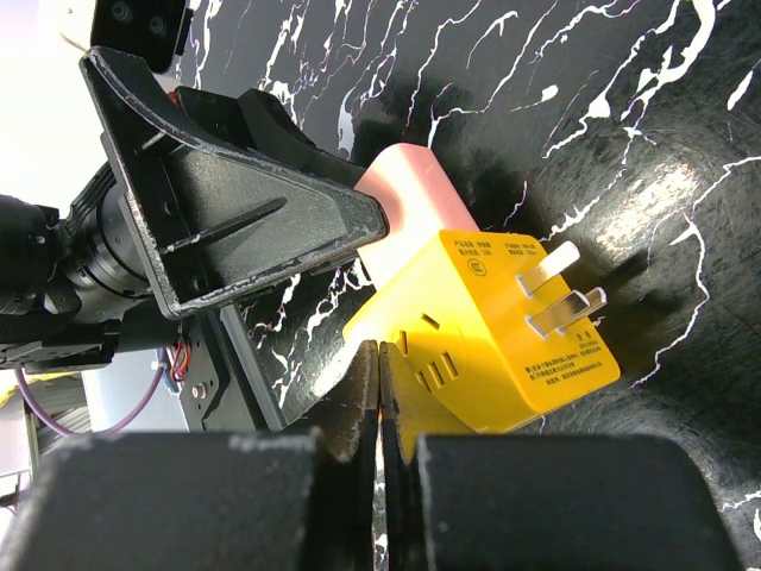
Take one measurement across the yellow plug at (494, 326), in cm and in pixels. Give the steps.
Real span ≈ 5.7 cm
Endpoints: (420, 252), (569, 401)
Span in pixels = sqrt((569 - 420)^2 + (401 - 252)^2) = 211 px
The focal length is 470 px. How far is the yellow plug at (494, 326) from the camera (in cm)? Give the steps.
Distance from the camera = focal length * real span / span in pixels = 470 * 5.7 / 211 = 12.7 cm
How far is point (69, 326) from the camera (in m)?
0.26
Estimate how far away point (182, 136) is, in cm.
15.8
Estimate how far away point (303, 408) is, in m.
0.30
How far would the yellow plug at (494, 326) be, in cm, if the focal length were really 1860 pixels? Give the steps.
Distance from the camera = focal length * real span / span in pixels = 1860 * 5.7 / 211 = 50.2 cm
